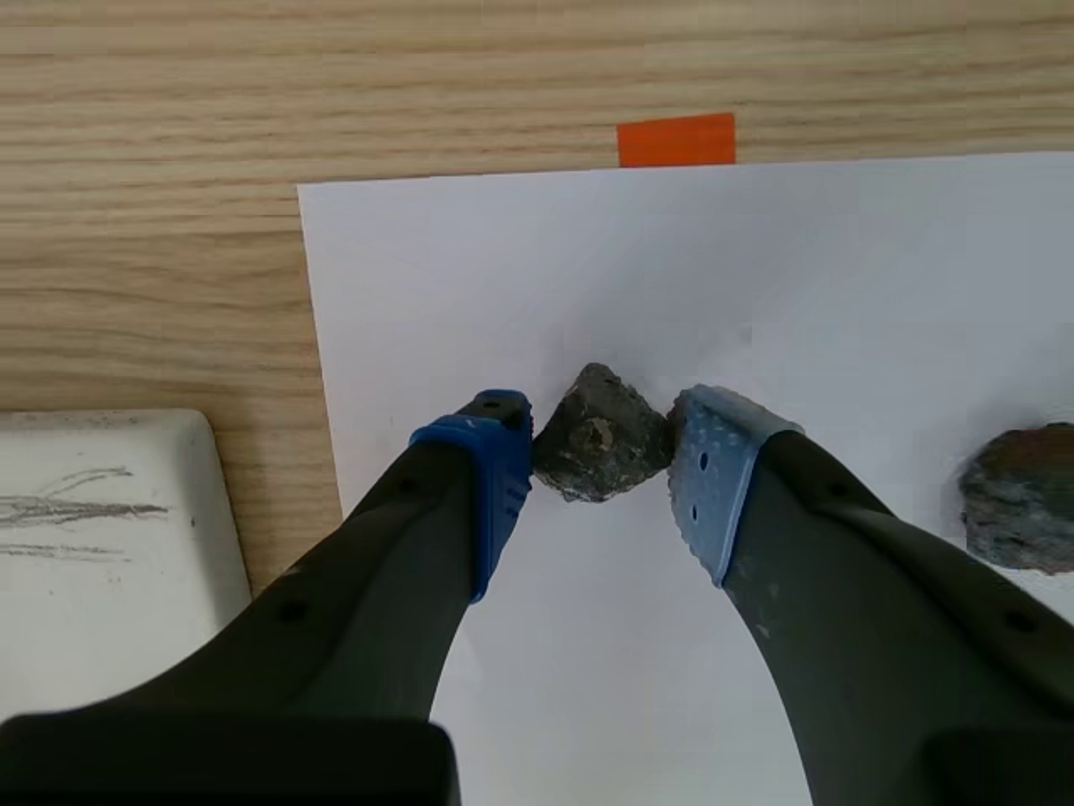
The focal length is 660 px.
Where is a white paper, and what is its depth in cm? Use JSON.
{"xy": [881, 301], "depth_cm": 11.9}
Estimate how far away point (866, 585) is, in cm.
8.4
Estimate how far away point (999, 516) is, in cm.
11.7
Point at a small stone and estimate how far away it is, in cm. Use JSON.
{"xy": [1016, 486], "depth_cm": 11.7}
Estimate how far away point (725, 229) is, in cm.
11.7
